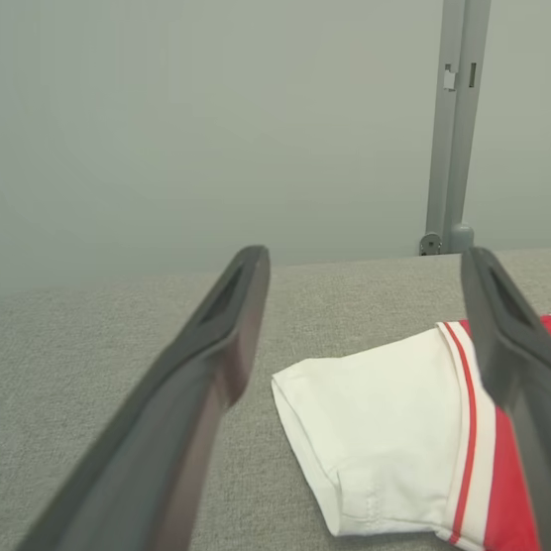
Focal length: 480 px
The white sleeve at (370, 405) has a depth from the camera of 27.5 centimetres.
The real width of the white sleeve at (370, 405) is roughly 8.8 centimetres.
